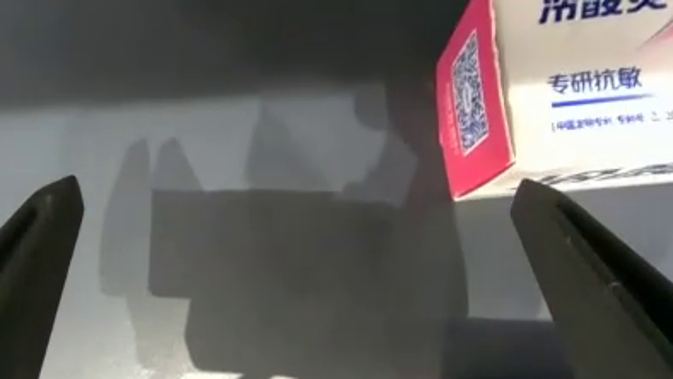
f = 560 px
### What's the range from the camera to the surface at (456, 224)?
Approximately 179 mm.

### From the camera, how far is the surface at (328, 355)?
Approximately 171 mm.

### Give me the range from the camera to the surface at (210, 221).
Approximately 176 mm.

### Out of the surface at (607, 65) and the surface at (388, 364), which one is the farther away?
The surface at (388, 364).

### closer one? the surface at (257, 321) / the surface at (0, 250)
The surface at (0, 250).

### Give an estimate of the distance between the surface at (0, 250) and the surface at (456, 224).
Approximately 129 mm.

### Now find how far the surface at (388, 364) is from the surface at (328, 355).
Approximately 18 mm.

